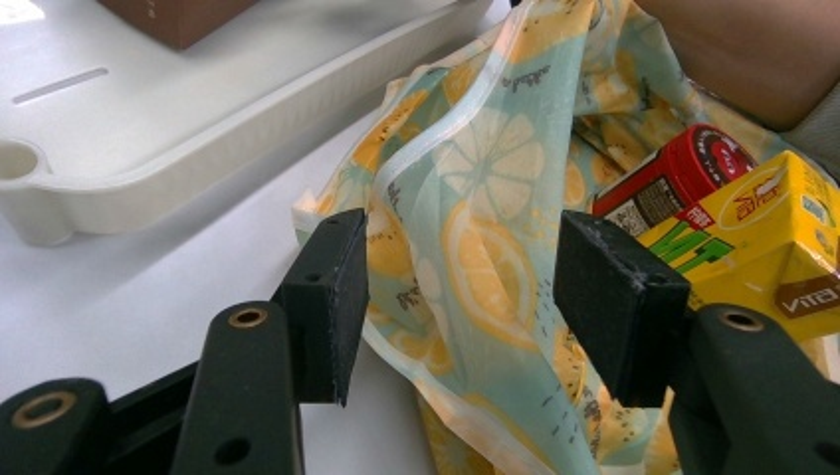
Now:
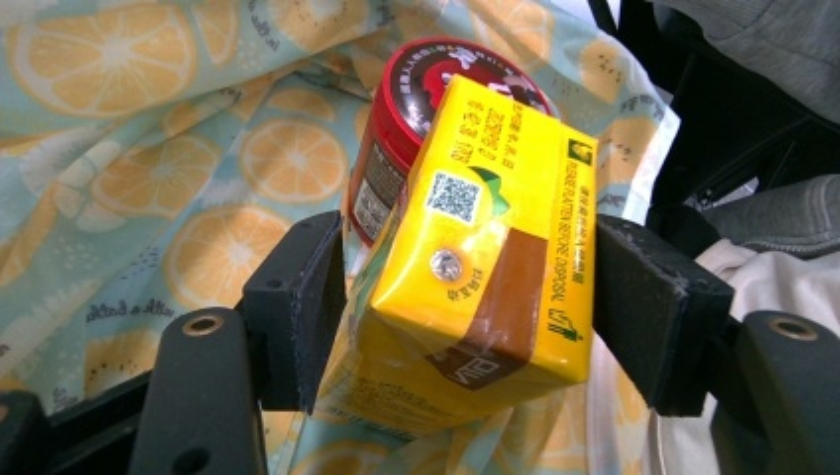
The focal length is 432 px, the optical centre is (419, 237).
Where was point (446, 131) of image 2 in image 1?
[797, 177]
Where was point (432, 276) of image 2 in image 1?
[816, 240]
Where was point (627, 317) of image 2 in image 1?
on the gripper
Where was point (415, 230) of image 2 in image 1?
[801, 217]
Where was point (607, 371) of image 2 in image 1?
[831, 364]
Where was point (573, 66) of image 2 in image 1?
hidden
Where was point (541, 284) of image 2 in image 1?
out of view
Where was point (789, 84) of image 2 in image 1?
out of view
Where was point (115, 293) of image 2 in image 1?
hidden
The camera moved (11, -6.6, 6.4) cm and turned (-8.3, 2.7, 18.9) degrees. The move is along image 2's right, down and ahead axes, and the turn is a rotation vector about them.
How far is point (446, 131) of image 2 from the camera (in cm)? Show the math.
In image 1: (797, 177)
Lens distortion: small
Without the rotation = (797, 177) rotated by (8.3, -2.7, -18.9) degrees = (731, -3)
Parallax in x = 731 - 446 = 285 px
Pixels from centre = 731 - 419 = 312 px
Depth = (focal length · move right - pixels from centre · move ahead) / parallax = (432 · 11 - 312 · 6.4) / 285 = (4752 - 1996.8) / 285 = 2755.2 / 285 = 9.7 cm
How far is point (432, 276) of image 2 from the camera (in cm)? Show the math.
In image 1: (816, 240)
Lens distortion: small
Without the rotation = (816, 240) rotated by (8.3, -2.7, -18.9) degrees = (762, 54)
Parallax in x = 762 - 432 = 330 px
Pixels from centre = 762 - 419 = 343 px
Depth = (focal length · move right - pixels from centre · move ahead) / parallax = (432 · 11 - 343 · 6.4) / 330 = (4752 - 2195.2) / 330 = 2556.8 / 330 = 7.7 cm
